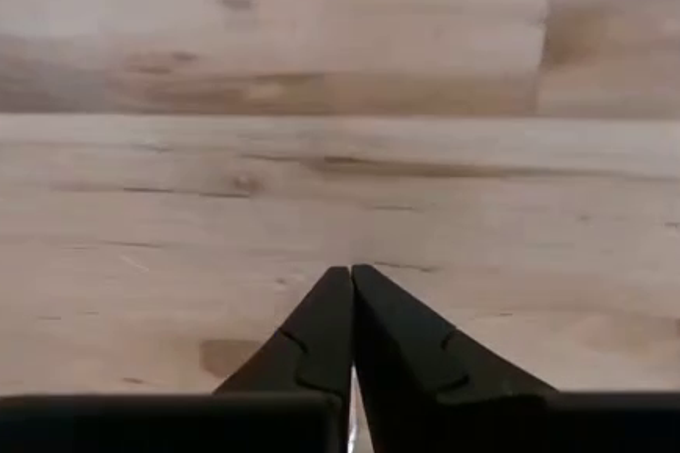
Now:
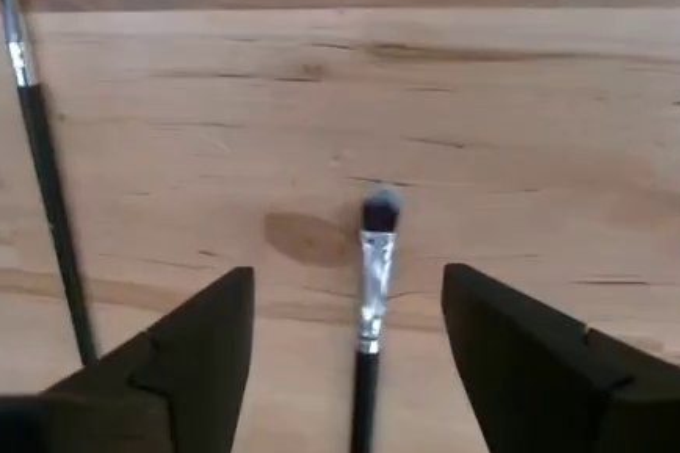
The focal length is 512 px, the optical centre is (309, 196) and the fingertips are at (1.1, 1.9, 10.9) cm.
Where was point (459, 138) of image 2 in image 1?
[425, 260]
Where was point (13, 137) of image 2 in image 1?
out of view
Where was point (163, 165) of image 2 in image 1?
[72, 287]
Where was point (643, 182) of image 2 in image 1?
[631, 305]
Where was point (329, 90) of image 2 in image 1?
[268, 206]
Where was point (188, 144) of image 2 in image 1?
[100, 266]
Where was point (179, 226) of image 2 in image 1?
[97, 353]
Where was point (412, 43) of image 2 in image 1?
[367, 155]
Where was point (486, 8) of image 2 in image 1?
[453, 118]
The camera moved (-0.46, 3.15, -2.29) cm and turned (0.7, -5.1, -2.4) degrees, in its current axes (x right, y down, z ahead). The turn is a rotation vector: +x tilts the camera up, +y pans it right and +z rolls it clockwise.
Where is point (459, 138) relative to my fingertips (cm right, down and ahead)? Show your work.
In image 1: (425, 260)
Lens distortion: small
Corrected for the turn = (425, 260) rotated by (-0.7, 5.1, 2.4) degrees = (471, 274)
Parallax in y = 274 - 138 = 136 px
Pixels from centre = 274 - 196 = 78 px
Depth = (focal length * move down - pixels from centre * move ahead) / parallax = (512 * 3.15 - 78 * (-2.29)) / 136 = (1612.8 - (-178.62)) / 136 = 1791.42 / 136 = 13.2 cm
Right of the camera = (x - centre x) * depth / focal length = (459 - 309) * 13.2 / 512 = 3.9 cm
Down from the camera = (y - centre y) * depth / focal length = (138 - 196) * 13.2 / 512 = -1.5 cm
From the fingertips = (right, down, depth) - fingertips = (3.9, -1.5, 13.2) - (1.1, 1.9, 10.9) = (2.8, -3.4, 2.3) cm
Between the fingers? no
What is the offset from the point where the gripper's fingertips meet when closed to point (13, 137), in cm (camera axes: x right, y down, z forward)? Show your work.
In image 1: out of view, so can't triangulate
Depth by eye ~ 16.3 cm
Right of the camera = (x - centre x) * depth / focal length = (13 - 309) * 16.3 / 512 = -9.4 cm
Down from the camera = (y - centre y) * depth / focal length = (137 - 196) * 16.3 / 512 = -1.9 cm
From the fingertips = (right, down, depth) - fingertips = (-9.4, -1.9, 16.3) - (1.1, 1.9, 10.9) = (-10.5, -3.8, 5.4) cm
Between the fingers? no
